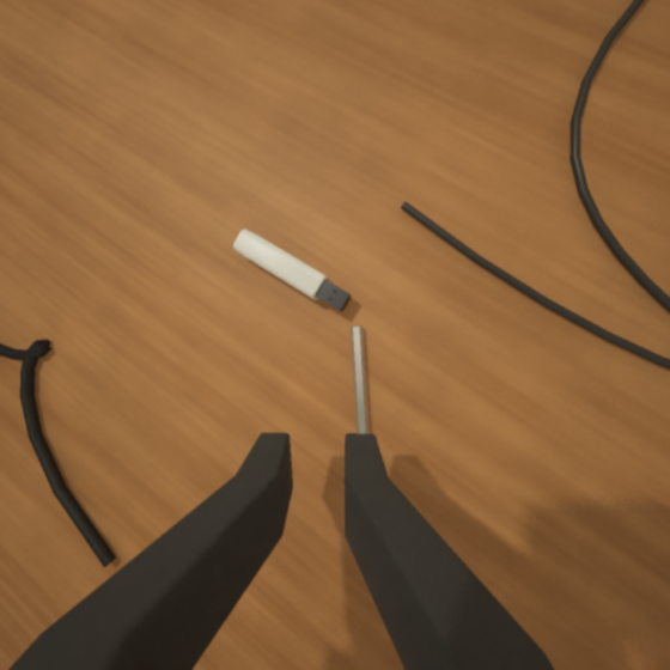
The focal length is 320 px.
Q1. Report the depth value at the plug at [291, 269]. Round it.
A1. 13cm.

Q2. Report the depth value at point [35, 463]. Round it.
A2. 17cm.

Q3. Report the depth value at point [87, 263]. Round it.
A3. 16cm.

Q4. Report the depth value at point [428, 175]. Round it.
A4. 13cm.

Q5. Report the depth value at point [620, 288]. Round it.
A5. 12cm.

